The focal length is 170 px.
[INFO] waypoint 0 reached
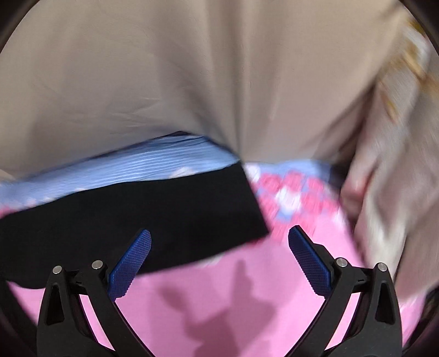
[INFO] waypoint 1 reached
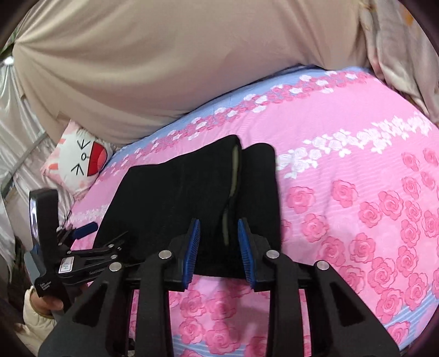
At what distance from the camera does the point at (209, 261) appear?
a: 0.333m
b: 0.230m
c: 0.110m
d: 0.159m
d
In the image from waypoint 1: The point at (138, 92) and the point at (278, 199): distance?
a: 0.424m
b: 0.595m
b
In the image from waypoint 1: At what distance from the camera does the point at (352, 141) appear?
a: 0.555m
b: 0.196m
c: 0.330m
b
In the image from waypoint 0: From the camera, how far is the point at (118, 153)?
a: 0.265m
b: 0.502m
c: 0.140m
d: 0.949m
a
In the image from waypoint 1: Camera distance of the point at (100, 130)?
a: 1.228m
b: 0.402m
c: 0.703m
c
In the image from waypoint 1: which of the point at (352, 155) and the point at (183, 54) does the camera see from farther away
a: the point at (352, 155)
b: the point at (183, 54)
b
